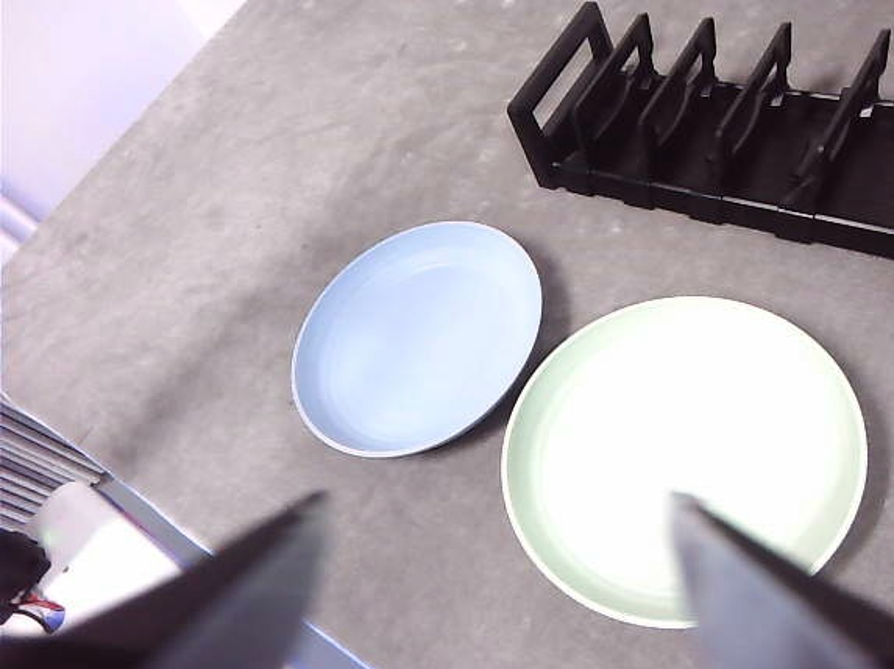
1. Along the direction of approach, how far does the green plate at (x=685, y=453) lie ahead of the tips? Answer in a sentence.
The forward distance from the fingertips along the gripper's axis to the green plate at (x=685, y=453) is 10.0 inches.
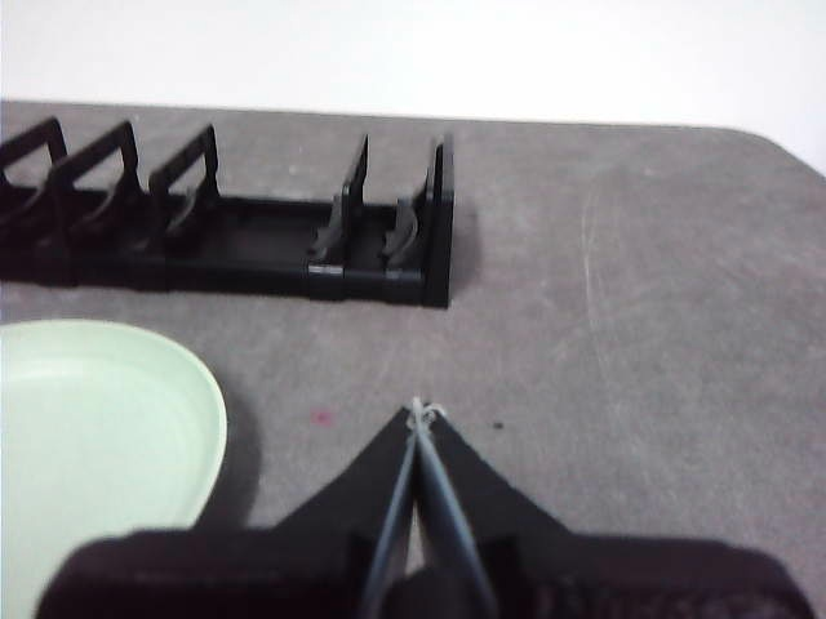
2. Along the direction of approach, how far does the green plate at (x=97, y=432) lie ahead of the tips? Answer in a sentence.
The forward distance from the fingertips along the gripper's axis to the green plate at (x=97, y=432) is 4.9 inches.
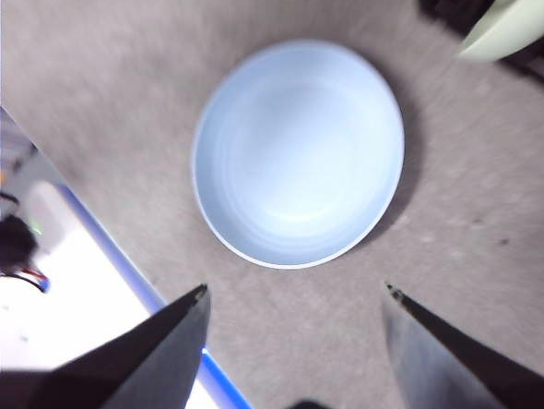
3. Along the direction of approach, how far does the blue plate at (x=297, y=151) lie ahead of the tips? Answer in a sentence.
The forward distance from the fingertips along the gripper's axis to the blue plate at (x=297, y=151) is 10.4 inches.
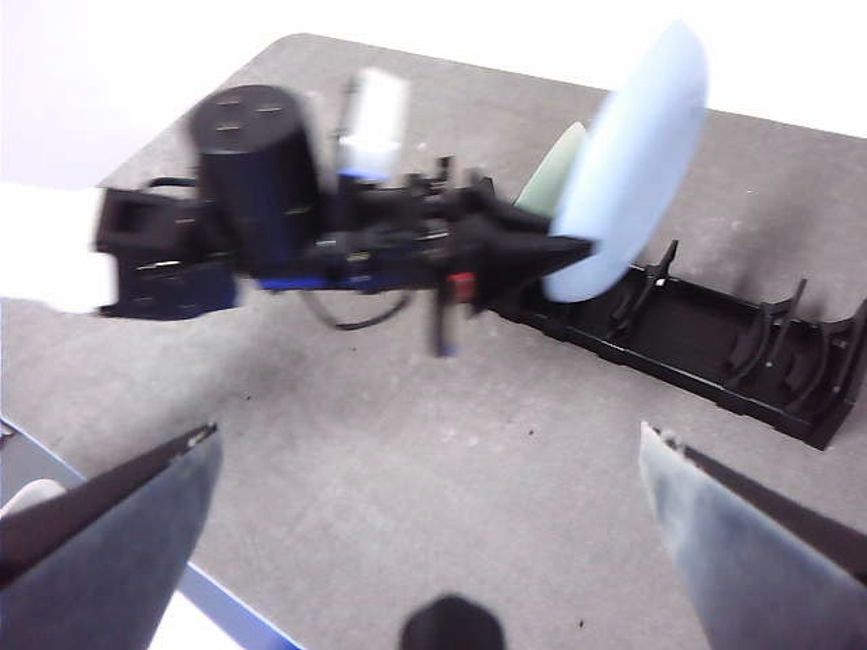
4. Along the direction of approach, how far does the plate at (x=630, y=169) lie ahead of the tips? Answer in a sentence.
The forward distance from the fingertips along the gripper's axis to the plate at (x=630, y=169) is 10.3 inches.
